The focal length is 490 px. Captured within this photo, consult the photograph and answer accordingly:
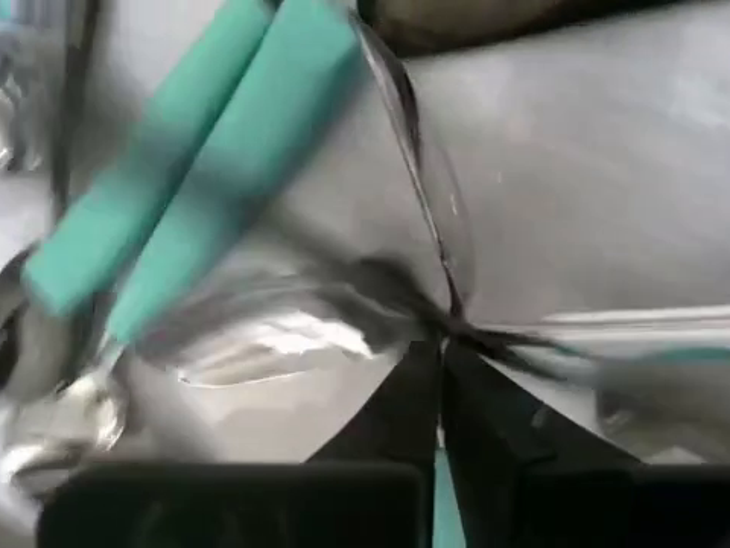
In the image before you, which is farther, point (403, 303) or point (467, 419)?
point (403, 303)

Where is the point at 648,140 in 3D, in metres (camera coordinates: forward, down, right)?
(0.090, -0.025, 0.054)

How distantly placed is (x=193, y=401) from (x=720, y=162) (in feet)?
0.52

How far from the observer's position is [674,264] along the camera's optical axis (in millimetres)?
96

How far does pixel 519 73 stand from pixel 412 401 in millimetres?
66

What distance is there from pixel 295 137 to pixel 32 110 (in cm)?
7.2

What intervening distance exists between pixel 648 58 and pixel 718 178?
26mm

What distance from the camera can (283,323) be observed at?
0.13 m

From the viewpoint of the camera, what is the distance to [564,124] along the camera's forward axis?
95 millimetres

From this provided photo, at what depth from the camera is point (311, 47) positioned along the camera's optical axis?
101 mm

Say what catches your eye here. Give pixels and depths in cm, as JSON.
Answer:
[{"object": "spoon", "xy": [409, 145], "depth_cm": 10.8}]

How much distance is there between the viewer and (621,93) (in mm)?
89

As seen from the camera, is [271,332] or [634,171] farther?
[271,332]

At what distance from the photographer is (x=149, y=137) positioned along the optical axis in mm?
121

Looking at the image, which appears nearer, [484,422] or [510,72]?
[484,422]

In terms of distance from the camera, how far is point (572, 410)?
118 millimetres

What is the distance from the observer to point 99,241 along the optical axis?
138mm

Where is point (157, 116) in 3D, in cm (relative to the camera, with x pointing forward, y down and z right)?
(11.8, -3.7, -4.9)
